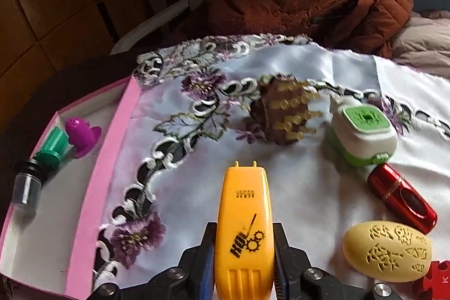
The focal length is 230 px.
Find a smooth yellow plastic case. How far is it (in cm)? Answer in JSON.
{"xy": [243, 261], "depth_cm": 9.0}
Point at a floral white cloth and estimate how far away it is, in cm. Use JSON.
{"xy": [158, 220], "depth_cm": 18.6}
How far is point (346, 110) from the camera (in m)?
0.18
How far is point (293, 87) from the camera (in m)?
0.18
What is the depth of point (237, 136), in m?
0.22
